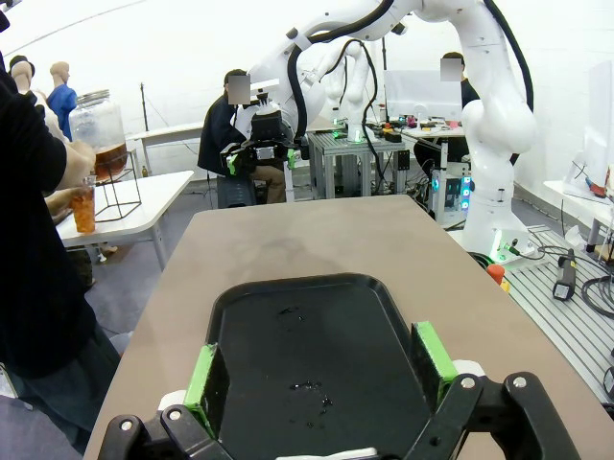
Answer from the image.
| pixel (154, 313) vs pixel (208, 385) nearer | pixel (208, 385) |
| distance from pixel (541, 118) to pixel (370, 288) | 344.5 cm |
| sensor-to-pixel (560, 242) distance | 88.7 cm |
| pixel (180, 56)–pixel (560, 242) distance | 413.6 cm |
